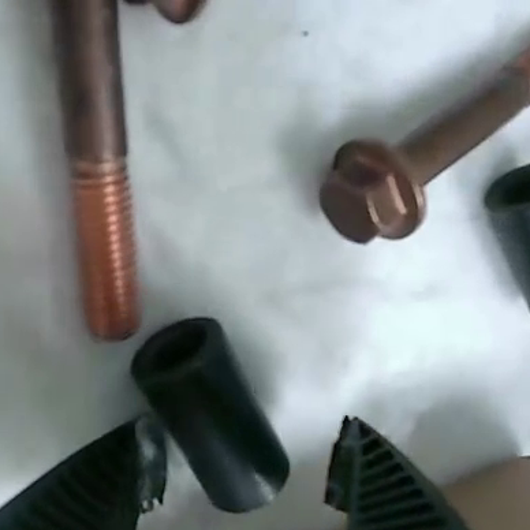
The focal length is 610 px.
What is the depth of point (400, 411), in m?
0.15
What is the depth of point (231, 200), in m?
0.12
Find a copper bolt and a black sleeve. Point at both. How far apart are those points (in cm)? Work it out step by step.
Copper bolt: pixel (92, 176), depth ≈ 9.7 cm
Black sleeve: pixel (211, 410), depth ≈ 11.1 cm
Offset in the image plane ≈ 4.3 cm
Depth offset = 11.1 - 9.7 = 1.4 cm
Distance = √(offset in the image plane² + depth offset²) = √(4.3² + 1.4²) = 4.5 cm
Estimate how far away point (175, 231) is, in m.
0.11
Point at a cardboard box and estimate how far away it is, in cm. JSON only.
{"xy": [517, 519], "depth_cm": 14.6}
